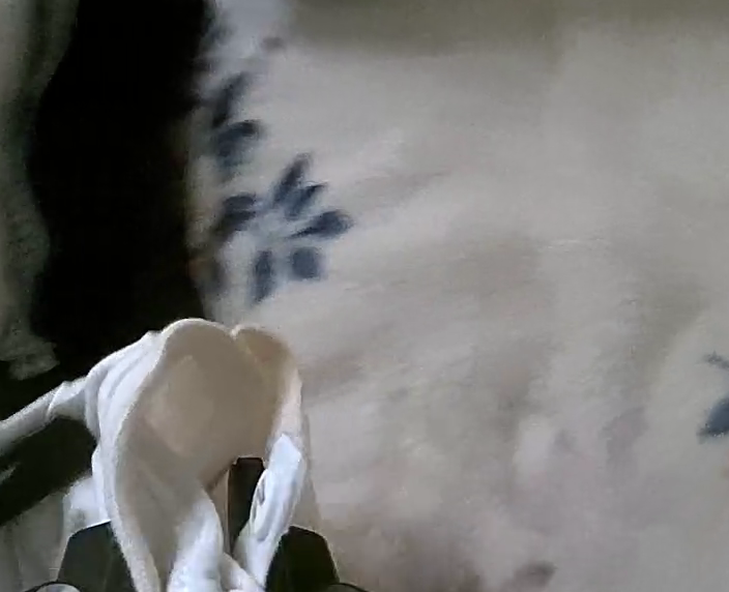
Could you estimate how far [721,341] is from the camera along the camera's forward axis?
186 mm

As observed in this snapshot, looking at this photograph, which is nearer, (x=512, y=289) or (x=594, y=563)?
(x=594, y=563)

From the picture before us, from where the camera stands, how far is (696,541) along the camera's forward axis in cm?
17.4

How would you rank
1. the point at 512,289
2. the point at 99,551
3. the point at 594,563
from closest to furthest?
the point at 99,551
the point at 594,563
the point at 512,289

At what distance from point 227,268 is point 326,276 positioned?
0.054m

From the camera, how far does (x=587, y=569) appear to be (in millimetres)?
189

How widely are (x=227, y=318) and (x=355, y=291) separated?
0.066 m

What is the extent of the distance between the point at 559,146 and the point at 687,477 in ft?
0.403

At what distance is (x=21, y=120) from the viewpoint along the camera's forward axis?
0.903 feet

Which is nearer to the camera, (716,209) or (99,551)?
(99,551)

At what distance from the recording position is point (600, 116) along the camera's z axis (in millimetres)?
221

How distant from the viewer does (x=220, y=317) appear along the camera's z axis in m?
0.287

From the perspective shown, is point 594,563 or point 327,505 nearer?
point 594,563

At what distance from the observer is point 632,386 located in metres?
0.198

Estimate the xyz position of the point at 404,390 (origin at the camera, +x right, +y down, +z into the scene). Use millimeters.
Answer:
(15, 35, 237)

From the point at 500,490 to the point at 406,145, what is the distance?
0.139 meters

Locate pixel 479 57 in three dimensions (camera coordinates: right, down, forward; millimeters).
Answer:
(52, -97, 251)

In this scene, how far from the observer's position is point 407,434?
23.2cm

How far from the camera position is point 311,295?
0.267 m

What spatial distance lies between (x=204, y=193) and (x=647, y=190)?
0.206 meters

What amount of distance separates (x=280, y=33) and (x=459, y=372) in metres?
0.194

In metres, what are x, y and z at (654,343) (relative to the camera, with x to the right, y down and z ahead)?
(0.098, 0.014, 0.197)

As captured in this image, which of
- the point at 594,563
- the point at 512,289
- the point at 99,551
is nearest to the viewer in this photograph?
the point at 99,551
